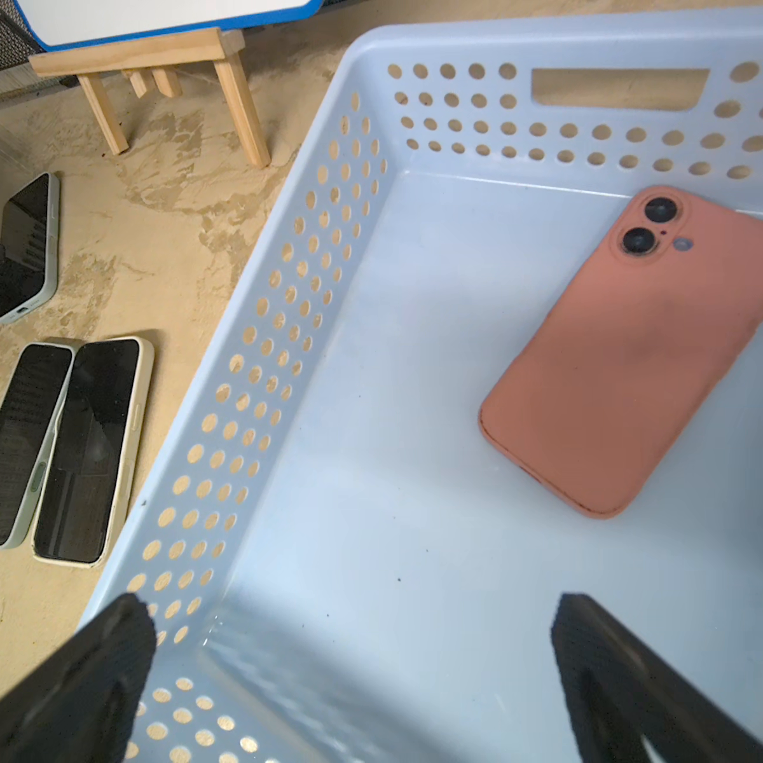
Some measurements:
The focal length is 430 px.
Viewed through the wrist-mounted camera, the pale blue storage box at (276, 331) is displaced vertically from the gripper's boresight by 6 millimetres up.
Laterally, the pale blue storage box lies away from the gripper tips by 42 millimetres left.
